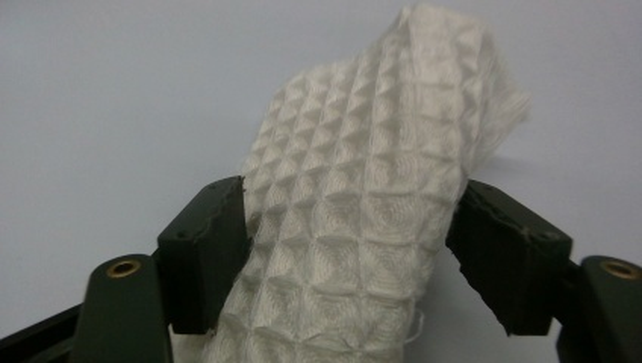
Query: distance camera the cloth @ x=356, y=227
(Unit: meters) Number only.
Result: 0.076
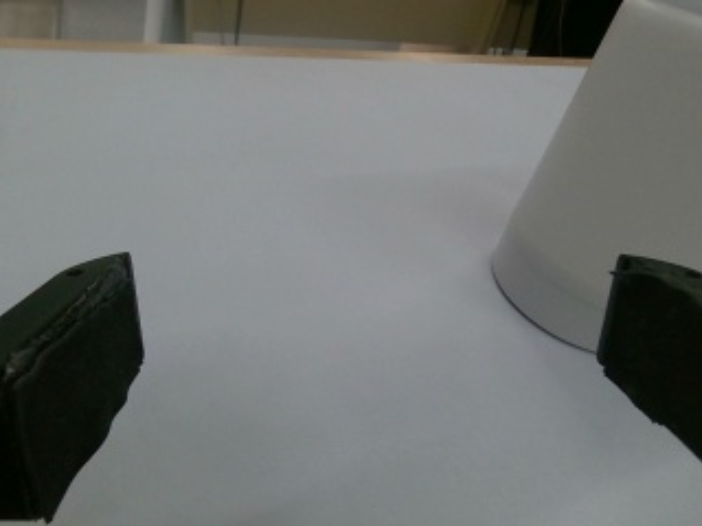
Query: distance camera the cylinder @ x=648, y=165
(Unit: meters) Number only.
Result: 0.165
